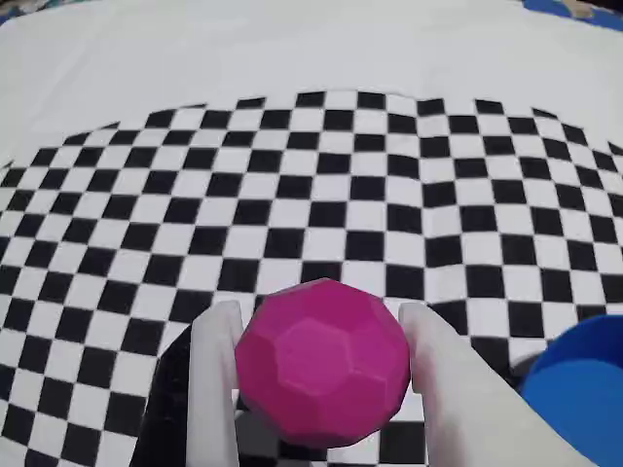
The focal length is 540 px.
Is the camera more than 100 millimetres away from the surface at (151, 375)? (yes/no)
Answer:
Yes.
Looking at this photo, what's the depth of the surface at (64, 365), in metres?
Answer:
0.213 metres.
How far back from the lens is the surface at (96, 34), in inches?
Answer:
16.5 inches.
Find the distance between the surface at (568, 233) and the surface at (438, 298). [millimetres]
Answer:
88 millimetres.
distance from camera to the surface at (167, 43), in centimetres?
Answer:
39.9 centimetres.
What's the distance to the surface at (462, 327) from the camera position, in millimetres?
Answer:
235 millimetres.
